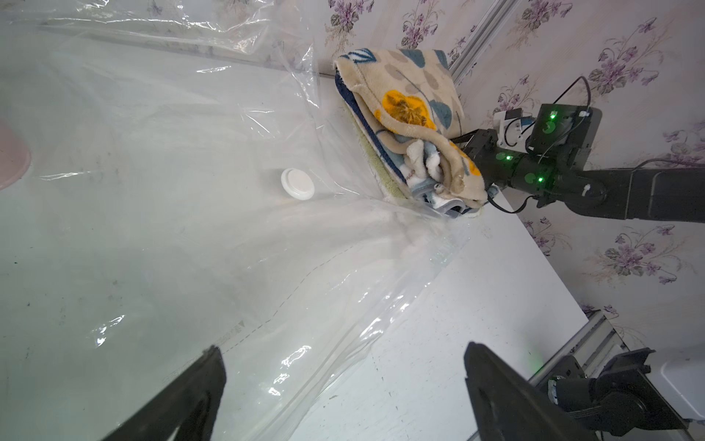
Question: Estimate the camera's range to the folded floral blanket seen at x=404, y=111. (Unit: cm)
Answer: 47.5 cm.

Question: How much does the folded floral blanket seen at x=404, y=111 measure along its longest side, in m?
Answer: 0.356 m.

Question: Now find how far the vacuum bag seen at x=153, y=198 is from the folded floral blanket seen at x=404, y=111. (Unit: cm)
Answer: 42.5 cm.

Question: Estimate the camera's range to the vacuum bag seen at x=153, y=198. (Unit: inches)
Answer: 12.4 in.

